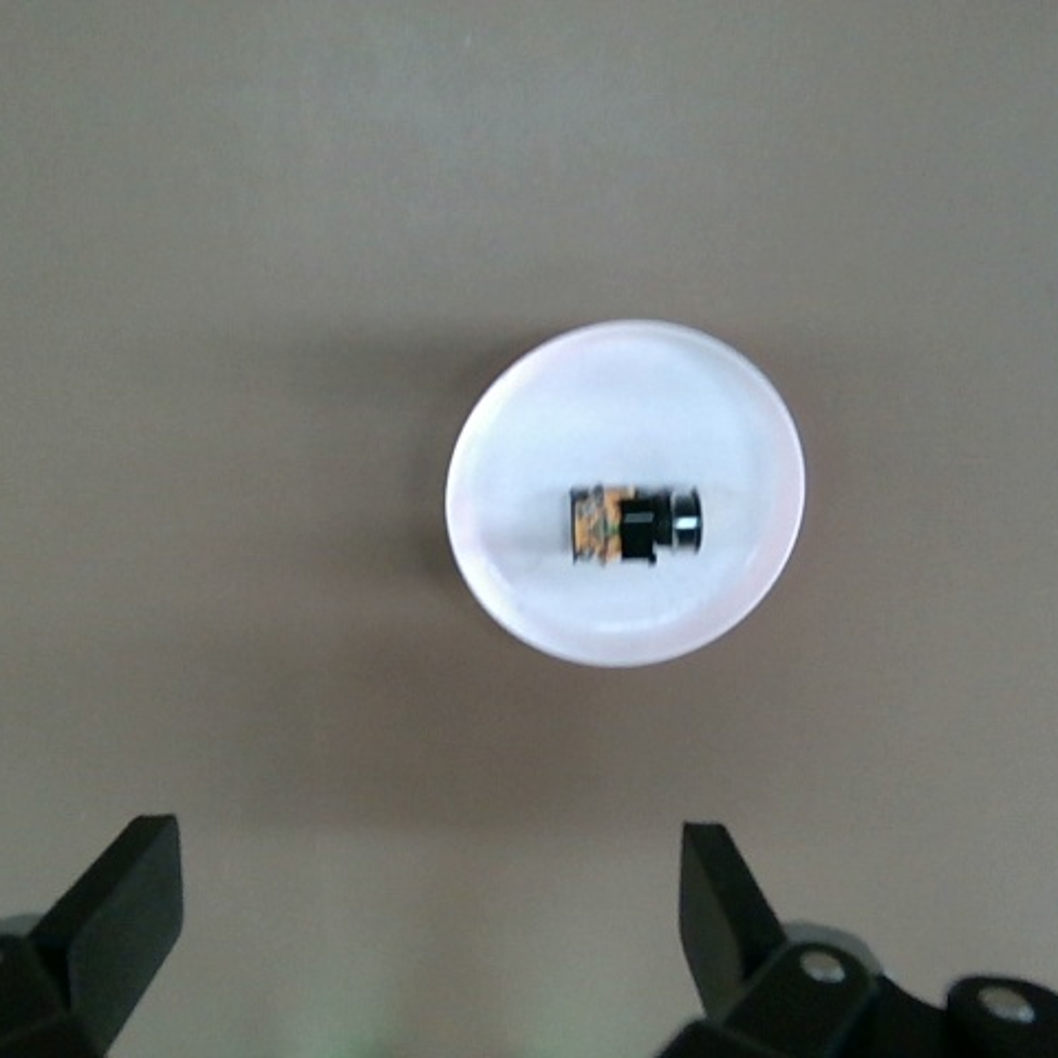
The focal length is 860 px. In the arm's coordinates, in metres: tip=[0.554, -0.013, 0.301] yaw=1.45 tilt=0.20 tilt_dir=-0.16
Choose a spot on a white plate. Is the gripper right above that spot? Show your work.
White plate: at (629, 402)
Where the gripper would land: (472, 473)
Offset right in the image: about 0.081 m
Offset up in the image: about 0.034 m
Image right, in the arm's axes = (cos(yaw), sin(yaw)) = (cos(1.45), sin(1.45)) = (0.121, 0.993)
Image up, in the arm's axes = (-sin(yaw), cos(yaw)) = (-0.993, 0.121)
Move = offset right * image right + offset up * image up = 0.081 * (0.121, 0.993) + 0.034 * (-0.993, 0.121) = (-0.024, 0.085) m
Goal = tip + move = (0.554, -0.013) + (-0.024, 0.085) = (0.530, 0.072) m
Distance to move = sqrt((-0.024)^2 + 0.085^2) = 0.088 m
Lined up (within 0.02 m)? 0.088 >= 0.02, so no
